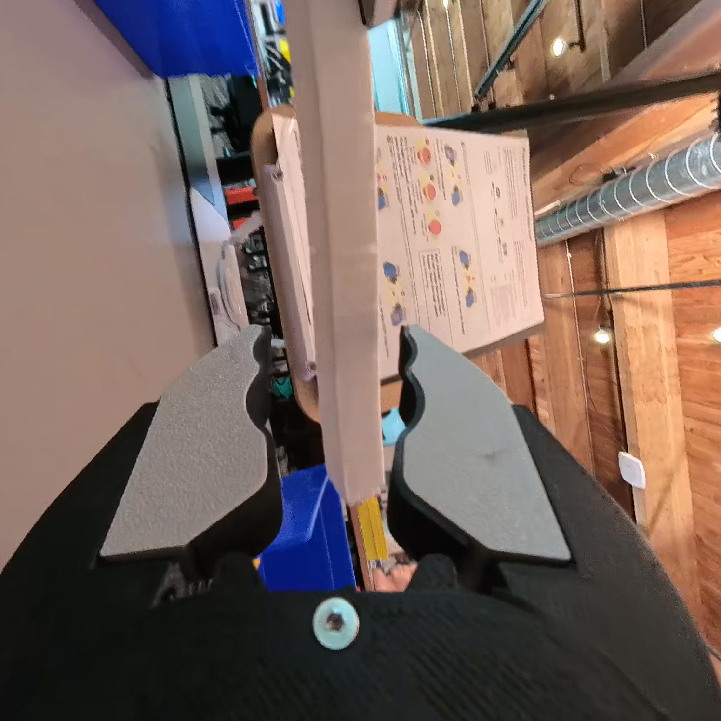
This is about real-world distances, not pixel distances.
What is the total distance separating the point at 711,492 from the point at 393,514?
4.293 metres

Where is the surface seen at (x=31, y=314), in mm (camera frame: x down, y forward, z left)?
(-21, 166, 150)

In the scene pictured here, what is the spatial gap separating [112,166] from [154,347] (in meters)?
0.131

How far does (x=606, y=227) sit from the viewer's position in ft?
10.617

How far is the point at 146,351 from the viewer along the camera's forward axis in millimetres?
265

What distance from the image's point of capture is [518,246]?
0.602 m

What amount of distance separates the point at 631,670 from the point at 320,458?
1942mm

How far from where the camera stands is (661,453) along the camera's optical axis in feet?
11.156

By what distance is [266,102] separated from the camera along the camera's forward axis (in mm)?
1489

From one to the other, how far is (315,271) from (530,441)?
3.43 inches

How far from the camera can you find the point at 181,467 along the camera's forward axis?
7.4 cm

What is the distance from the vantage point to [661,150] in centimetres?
254.9

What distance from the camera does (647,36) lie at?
2.940 meters

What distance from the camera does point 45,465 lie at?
0.160 metres

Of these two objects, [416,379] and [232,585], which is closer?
[232,585]

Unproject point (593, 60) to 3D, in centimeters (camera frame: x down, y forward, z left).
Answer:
(-265.1, 351.8, -201.9)

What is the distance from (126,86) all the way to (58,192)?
0.173 meters

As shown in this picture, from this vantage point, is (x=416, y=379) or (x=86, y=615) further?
(x=416, y=379)

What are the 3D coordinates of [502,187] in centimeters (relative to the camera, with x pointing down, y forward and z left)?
(-25.2, 57.2, -20.1)

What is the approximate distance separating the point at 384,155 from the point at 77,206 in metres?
0.329
